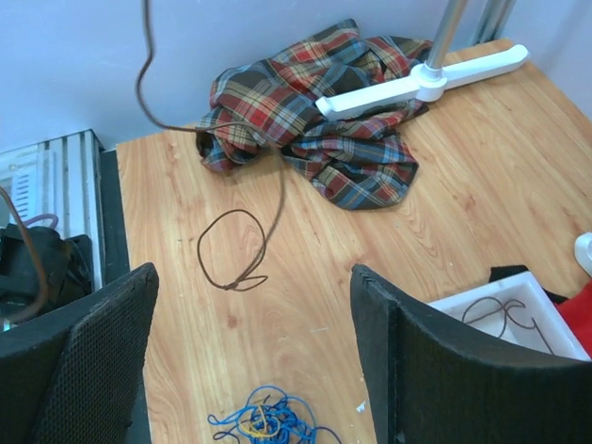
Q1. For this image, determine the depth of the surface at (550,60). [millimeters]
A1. 670 mm

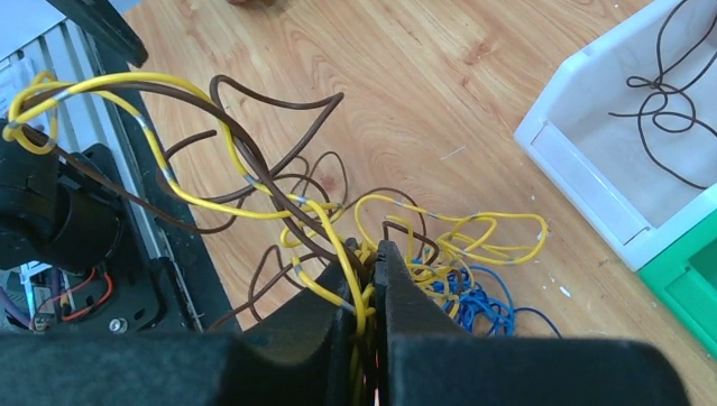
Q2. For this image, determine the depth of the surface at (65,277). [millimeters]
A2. 439 mm

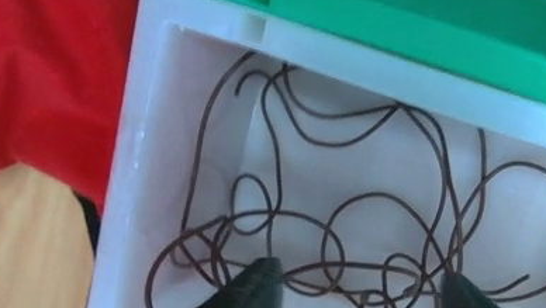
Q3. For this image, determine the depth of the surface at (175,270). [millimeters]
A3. 229 mm

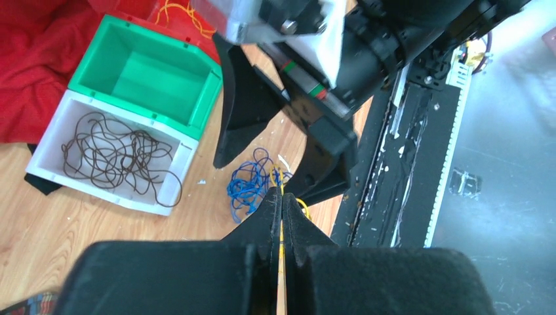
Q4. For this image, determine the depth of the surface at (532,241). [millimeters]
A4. 489 mm

